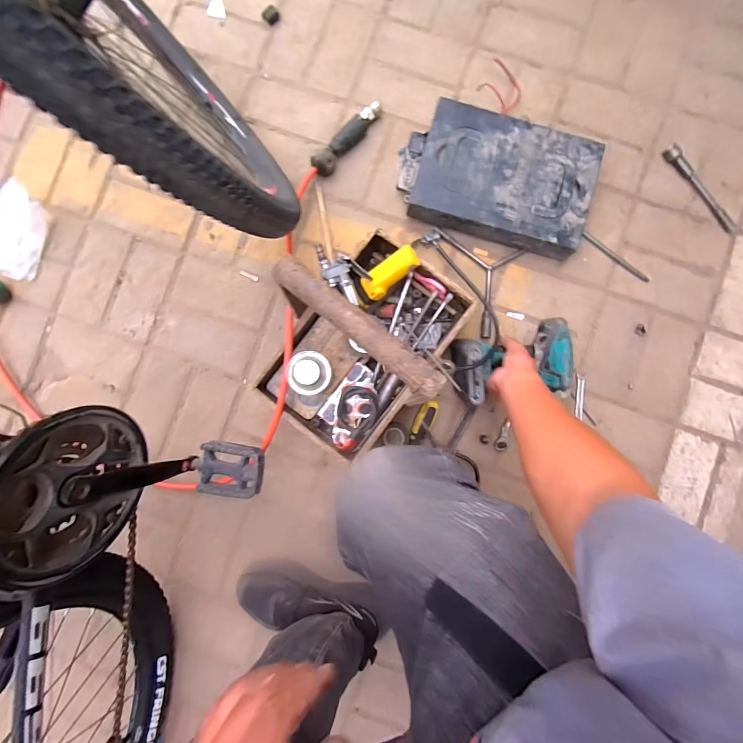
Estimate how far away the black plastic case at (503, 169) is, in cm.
65.2
